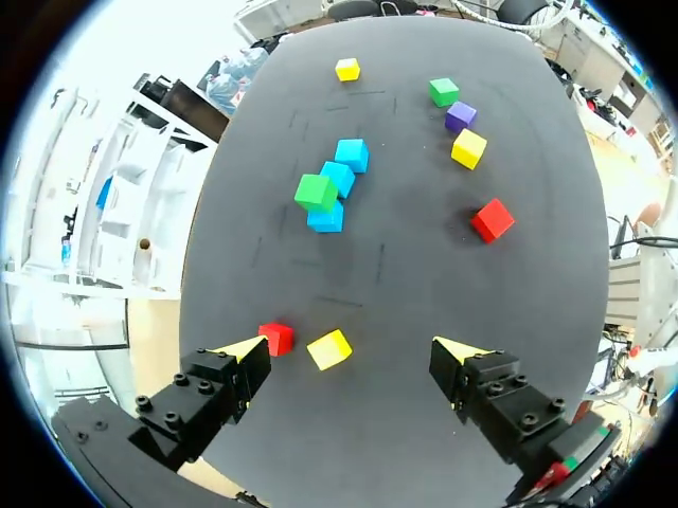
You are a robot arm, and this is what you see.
What's the 3D distance the yellow cube at (329, 347) to the red cube at (278, 337), in millimetres? About 62 mm.
Range to the red cube at (278, 337), in millimetres? About 225 mm.
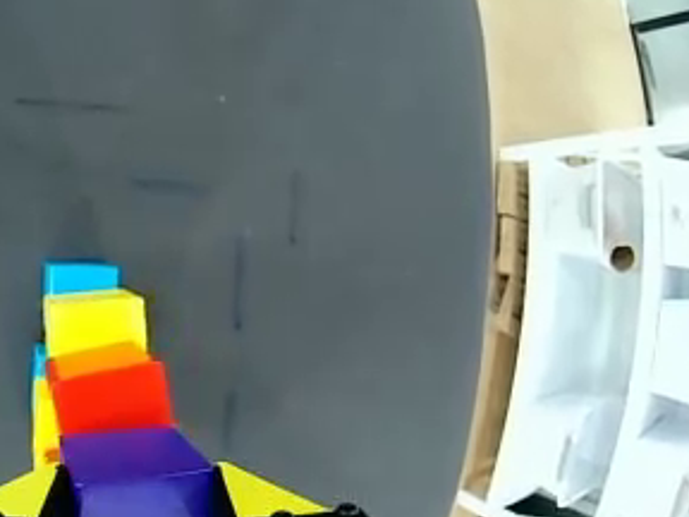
What's the 3D distance the purple cube at (137, 506) to pixel (553, 154), in millimetres? About 1531 mm.
Range to the red cubes at (111, 393), in millimetres? About 111 mm.
